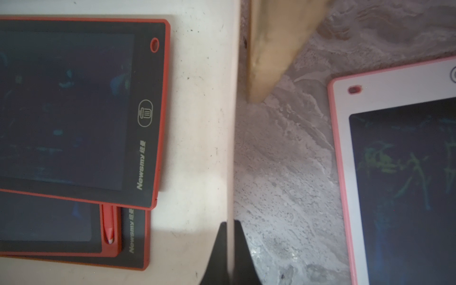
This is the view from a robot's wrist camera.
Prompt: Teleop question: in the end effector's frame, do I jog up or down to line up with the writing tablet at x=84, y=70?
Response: up

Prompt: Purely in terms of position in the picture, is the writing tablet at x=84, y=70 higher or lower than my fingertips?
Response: higher

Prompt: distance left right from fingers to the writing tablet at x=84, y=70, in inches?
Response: 4.6 left

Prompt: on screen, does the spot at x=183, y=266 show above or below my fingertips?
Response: below

